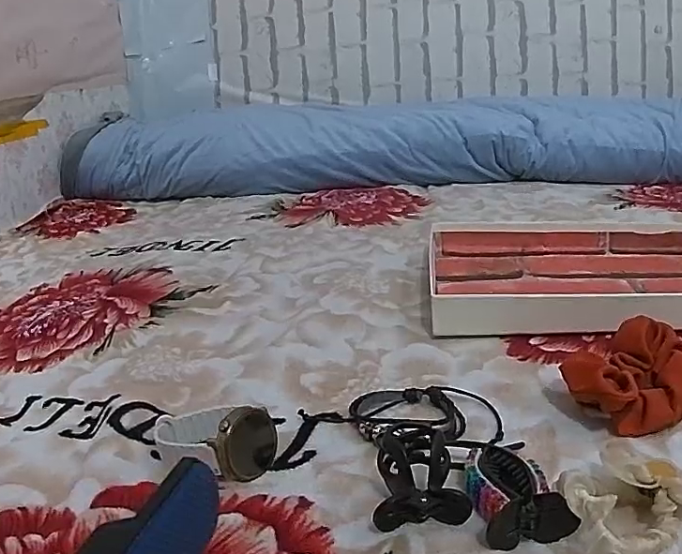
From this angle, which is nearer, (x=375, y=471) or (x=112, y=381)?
(x=375, y=471)

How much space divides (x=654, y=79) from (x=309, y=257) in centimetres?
115.8

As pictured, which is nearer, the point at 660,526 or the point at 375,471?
the point at 660,526

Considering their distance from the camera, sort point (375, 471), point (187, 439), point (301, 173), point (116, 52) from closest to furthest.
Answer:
point (375, 471) < point (187, 439) < point (301, 173) < point (116, 52)

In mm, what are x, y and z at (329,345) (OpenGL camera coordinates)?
(-10, -55, -472)

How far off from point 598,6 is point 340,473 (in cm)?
141.5

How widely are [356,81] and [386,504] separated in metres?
1.343

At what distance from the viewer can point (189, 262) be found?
73.6 cm

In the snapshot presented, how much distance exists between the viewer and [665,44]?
49.95 inches

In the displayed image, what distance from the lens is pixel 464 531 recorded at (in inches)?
10.11

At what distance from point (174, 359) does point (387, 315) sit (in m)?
0.192

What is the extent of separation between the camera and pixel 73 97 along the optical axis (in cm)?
123.8

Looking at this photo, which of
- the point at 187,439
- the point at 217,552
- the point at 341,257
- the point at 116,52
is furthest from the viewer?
the point at 116,52

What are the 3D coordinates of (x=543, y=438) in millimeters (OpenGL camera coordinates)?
(120, -97, -324)

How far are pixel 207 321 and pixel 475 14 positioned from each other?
3.826 feet

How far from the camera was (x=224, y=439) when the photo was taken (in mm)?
312

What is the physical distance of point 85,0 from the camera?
48.64 inches

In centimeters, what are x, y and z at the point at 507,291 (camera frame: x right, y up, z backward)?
(16.0, -1.3, -54.6)

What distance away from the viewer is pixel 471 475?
278mm

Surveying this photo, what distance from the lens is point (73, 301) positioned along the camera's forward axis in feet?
2.071

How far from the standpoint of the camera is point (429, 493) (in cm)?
27.0

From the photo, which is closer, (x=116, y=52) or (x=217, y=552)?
(x=217, y=552)

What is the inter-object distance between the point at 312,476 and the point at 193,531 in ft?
0.741
